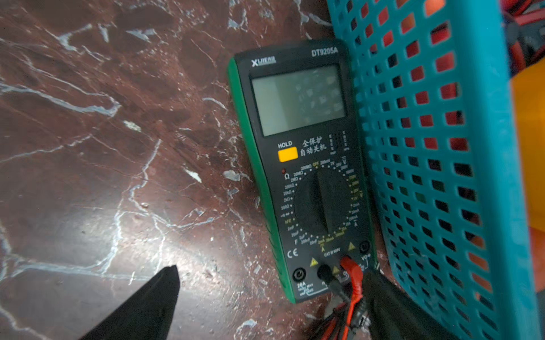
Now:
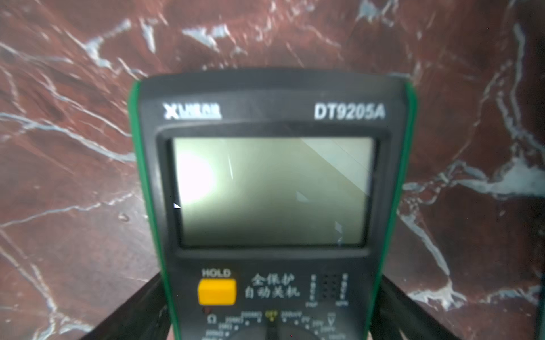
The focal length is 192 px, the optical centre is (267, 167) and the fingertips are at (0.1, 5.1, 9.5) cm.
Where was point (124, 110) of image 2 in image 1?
[85, 77]
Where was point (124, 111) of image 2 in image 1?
[85, 78]
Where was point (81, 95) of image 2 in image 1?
[52, 68]
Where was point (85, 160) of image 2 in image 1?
[51, 113]
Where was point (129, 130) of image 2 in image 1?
[90, 90]
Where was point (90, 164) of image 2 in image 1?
[56, 116]
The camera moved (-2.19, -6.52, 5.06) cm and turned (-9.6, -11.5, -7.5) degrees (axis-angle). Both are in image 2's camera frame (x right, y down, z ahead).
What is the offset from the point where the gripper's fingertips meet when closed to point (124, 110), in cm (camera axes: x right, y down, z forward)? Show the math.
In image 1: (85, 77)
Lens distortion: small, but non-square pixels can throw off triangulation
Estimated depth ≈ 7.8 cm
Right of the camera = (x − centre x) × depth ÷ focal length = (124 − 267) × 7.8 ÷ 192 = -5.8 cm
Down from the camera = (y − centre y) × depth ÷ focal length = (110 − 167) × 7.8 ÷ 192 = -2.3 cm
From the fingertips = (right, down, depth) − fingertips = (-5.8, -2.3, 7.8) − (0.1, 5.1, 9.5) = (-5.9, -7.4, -1.7) cm
Between the fingers? no
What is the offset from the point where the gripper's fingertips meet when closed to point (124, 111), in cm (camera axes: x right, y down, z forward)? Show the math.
In image 1: (85, 78)
Lens distortion: small, but non-square pixels can throw off triangulation
Estimated depth ≈ 7.8 cm
Right of the camera = (x − centre x) × depth ÷ focal length = (124 − 267) × 7.8 ÷ 192 = -5.8 cm
Down from the camera = (y − centre y) × depth ÷ focal length = (111 − 167) × 7.8 ÷ 192 = -2.3 cm
From the fingertips = (right, down, depth) − fingertips = (-5.8, -2.3, 7.8) − (0.1, 5.1, 9.5) = (-5.9, -7.4, -1.7) cm
Between the fingers? no
